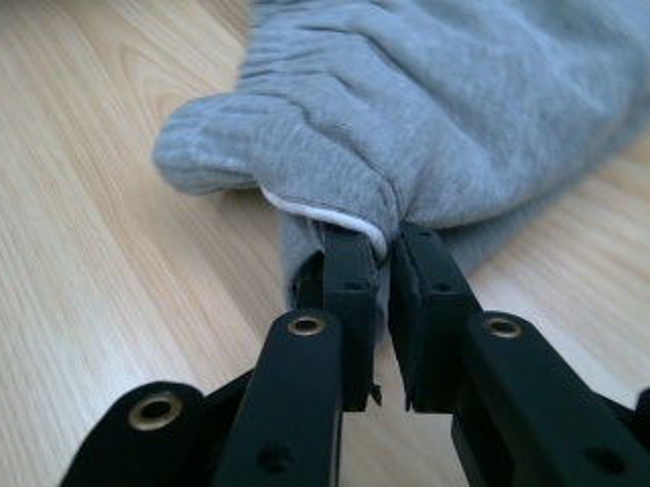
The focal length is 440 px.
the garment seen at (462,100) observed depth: 5.6in.
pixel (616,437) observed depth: 1.9in.
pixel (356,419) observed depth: 4.6in.
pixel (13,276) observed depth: 5.9in.
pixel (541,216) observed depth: 5.6in.
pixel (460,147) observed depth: 5.3in.
